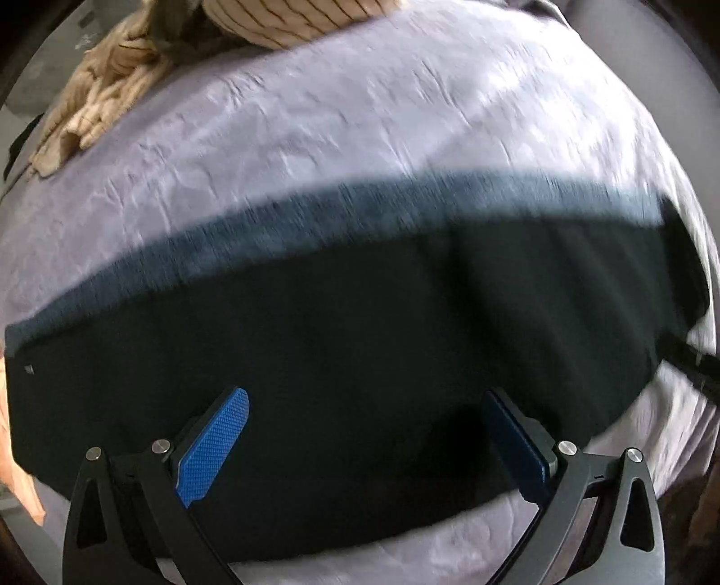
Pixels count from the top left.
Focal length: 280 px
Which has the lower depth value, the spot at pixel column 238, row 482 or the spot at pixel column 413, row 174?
spot at pixel column 238, row 482
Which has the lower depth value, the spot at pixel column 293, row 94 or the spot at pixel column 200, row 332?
spot at pixel column 200, row 332
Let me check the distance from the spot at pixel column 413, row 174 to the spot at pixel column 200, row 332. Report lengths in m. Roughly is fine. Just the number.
0.15
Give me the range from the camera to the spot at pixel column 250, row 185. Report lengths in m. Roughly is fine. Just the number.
0.15
